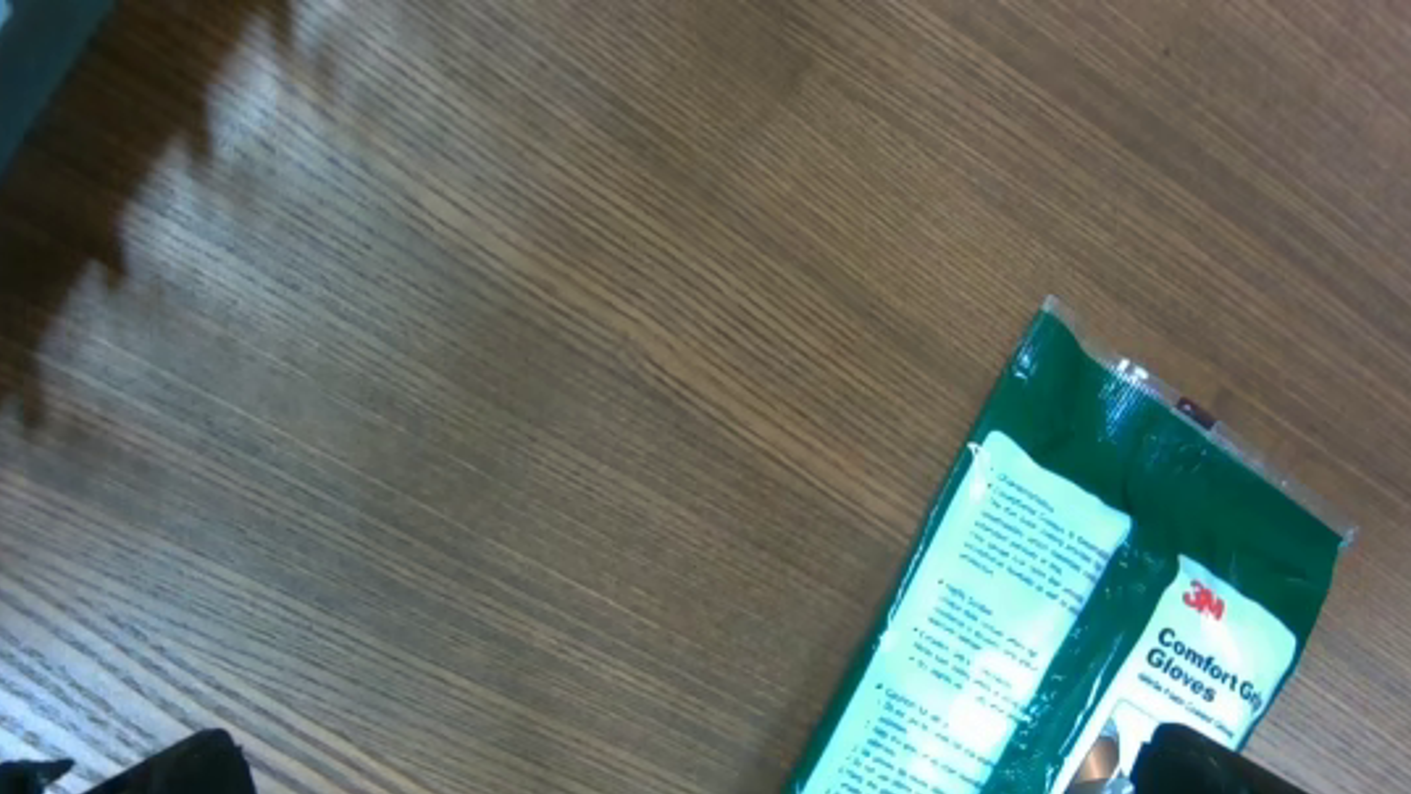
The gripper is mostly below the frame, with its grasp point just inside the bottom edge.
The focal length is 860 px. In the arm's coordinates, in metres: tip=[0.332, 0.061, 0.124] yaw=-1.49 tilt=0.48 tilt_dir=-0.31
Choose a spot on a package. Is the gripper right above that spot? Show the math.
Package: pixel (1102, 608)
Where the gripper would land: (595, 593)
Offset right in the image ≈ 0.146 m
Offset up in the image ≈ -0.005 m
Image right, in the arm's axes = (cos(yaw), sin(yaw)) = (cos(-1.49), sin(-1.49)) = (0.081, -0.997)
Image up, in the arm's axes = (-sin(yaw), cos(yaw)) = (0.997, 0.081)
Move = offset right × image right + offset up × image up = 0.146 × (0.081, -0.997) + (-0.005) × (0.997, 0.081) = (0.007, -0.146) m
Goal = tip + move = (0.332, 0.061) + (0.007, -0.146) = (0.339, -0.085) m
Length of the move = √(0.007² + (-0.146)²) = 0.146 m
Lined up (within 0.02 m)? 0.146 ≥ 0.02, so no
